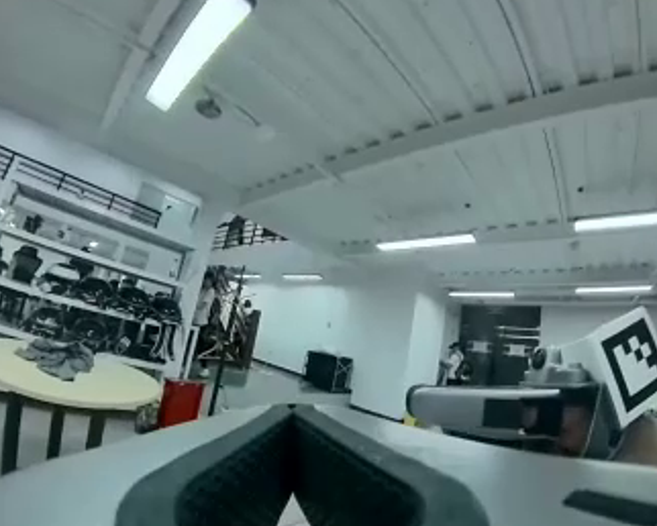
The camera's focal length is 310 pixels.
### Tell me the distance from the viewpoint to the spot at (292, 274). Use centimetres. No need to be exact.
670

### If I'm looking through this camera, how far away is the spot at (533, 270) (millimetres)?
4843

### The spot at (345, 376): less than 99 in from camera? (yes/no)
no

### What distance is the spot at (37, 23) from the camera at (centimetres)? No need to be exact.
131

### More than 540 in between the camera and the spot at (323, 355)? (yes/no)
no

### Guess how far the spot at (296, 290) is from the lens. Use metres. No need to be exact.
7.28

